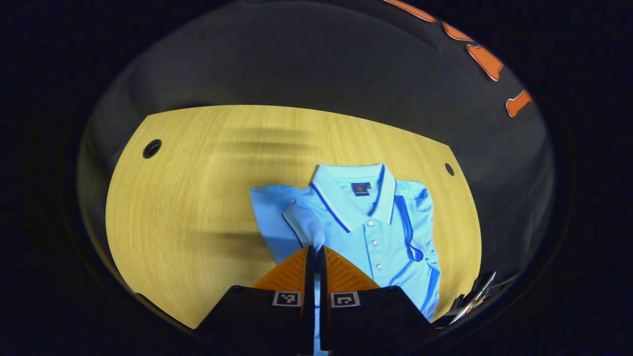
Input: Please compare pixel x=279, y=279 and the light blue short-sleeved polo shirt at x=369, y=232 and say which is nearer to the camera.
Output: Pixel x=279, y=279
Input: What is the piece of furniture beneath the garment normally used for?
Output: It is normally used as a flat surface on which to place objects or carry out work.
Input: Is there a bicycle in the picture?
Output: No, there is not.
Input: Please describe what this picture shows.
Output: The picture shows a gripper over a light blue polo shirt lying on a pale wooden table, seen through a wide-angle lens.
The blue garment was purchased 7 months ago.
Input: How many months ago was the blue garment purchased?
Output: 7 months ago
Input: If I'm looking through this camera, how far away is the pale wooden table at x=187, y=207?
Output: 7.0 in
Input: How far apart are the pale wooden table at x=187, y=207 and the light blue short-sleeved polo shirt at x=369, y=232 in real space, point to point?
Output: 11.3 in
